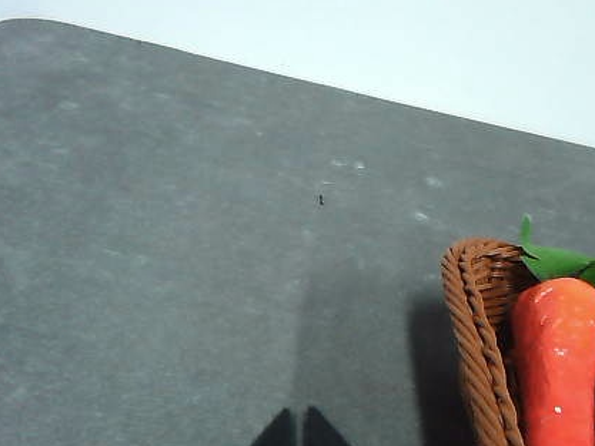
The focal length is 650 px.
In terms of distance to the camera, between point <464, 348> and point <581, 264> the larger belongs to point <581, 264>.
The range from the camera to point <581, 39> is 0.697 m.
The distance between the camera and point <577, 223> comes out to 0.550 m.
By my estimate, point <63, 66> is 0.615 m from the camera.
In camera coordinates, point <204, 287> has a depth of 0.361 m.
Along the camera's viewing axis, point <16, 308> is 0.314 m out.
